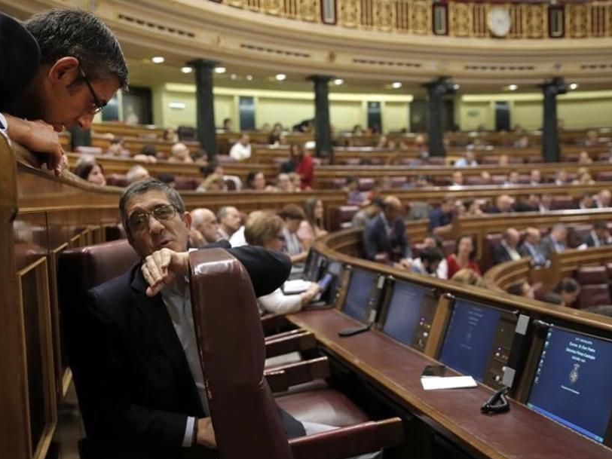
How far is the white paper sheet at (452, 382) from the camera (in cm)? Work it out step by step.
Endpoints: (421, 383), (476, 382)
Physical size ≈ 13.0 cm
Apparent size = sqrt((476 - 421)^2 + (383 - 382)^2) = 55 px
Focal length ≈ 650 px
Depth = focal length * physical size / apparent size = 650 * 13.0 / 55 = 153.6 cm
